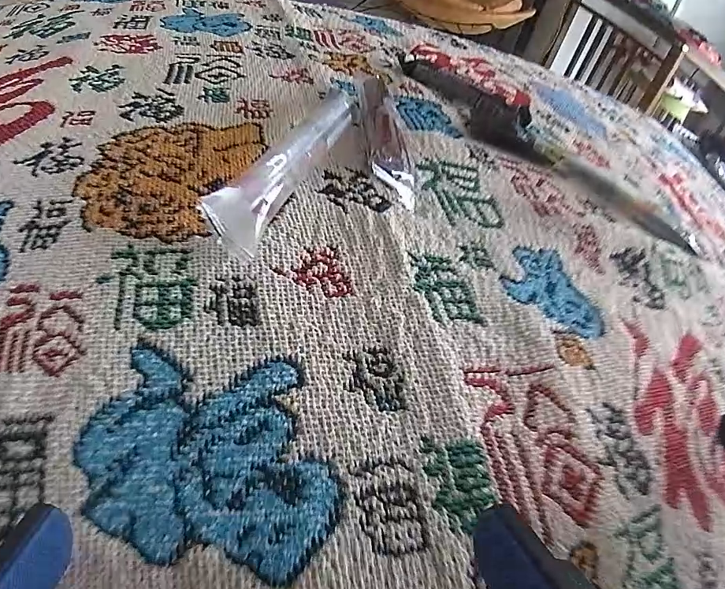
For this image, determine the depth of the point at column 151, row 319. 14.5 cm.
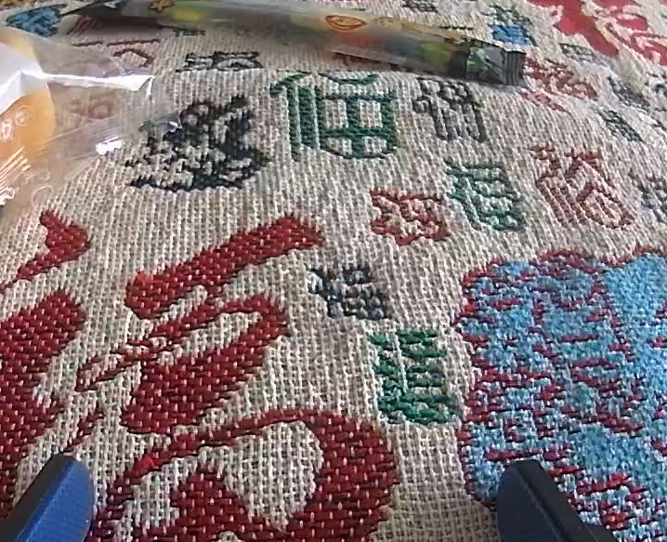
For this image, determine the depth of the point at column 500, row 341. 13.4 cm.
